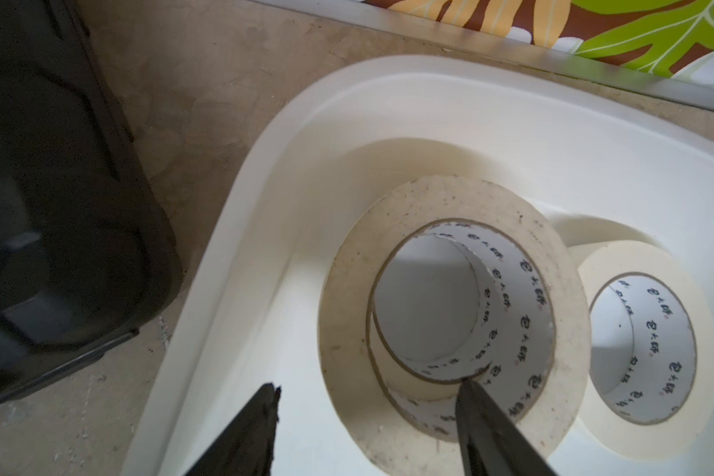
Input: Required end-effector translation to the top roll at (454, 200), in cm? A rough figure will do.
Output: Right 3 cm, up 4 cm, forward 6 cm
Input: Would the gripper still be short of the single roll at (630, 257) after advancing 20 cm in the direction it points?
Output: No
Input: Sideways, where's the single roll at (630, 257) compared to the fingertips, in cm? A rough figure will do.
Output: Right 16 cm
